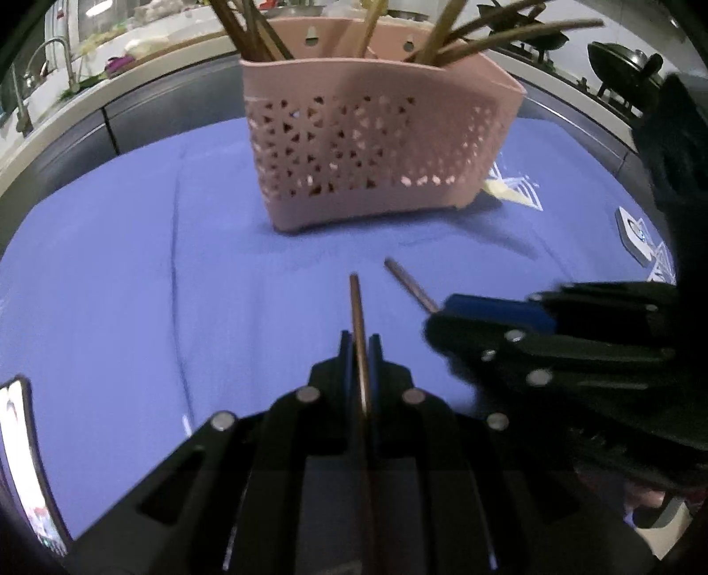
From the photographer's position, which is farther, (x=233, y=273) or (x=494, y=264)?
(x=494, y=264)

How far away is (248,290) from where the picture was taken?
0.14m

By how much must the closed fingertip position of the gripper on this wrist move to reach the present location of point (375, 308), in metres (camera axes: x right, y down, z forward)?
(0.009, -0.020, 0.011)

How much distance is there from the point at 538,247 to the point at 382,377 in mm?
175

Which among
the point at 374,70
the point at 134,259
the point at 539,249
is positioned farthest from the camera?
the point at 539,249

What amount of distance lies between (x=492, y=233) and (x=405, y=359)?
121mm

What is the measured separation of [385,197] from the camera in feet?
0.53

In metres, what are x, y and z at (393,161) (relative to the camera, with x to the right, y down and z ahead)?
(0.019, -0.065, 0.139)

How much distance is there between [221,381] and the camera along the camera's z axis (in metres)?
0.11

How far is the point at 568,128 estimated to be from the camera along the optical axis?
0.41 meters

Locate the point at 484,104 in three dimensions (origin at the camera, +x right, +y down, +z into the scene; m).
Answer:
(0.070, -0.097, 0.117)

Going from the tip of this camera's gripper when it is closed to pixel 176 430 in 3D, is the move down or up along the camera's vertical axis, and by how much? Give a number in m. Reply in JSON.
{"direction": "down", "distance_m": 0.035}

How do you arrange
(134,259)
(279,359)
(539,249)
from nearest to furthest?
(279,359)
(134,259)
(539,249)

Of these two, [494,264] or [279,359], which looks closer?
[279,359]

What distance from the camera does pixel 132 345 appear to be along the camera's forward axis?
0.360ft

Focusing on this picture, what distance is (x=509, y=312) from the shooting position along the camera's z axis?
11.1cm

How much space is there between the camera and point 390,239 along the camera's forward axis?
16.9 centimetres

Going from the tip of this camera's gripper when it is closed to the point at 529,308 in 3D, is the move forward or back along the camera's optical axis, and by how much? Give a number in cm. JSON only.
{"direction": "back", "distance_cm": 2.7}

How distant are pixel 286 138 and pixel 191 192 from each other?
4.88 inches

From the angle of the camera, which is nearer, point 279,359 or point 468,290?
point 279,359

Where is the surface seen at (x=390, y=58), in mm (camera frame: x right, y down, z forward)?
(24, -168, 156)

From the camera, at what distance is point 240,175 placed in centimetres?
19.4

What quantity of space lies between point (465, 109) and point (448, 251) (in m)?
0.09

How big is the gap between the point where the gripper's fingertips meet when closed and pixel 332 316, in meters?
0.02

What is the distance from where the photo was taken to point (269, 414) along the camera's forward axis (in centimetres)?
7.0

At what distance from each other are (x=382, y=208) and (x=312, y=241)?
0.05 metres
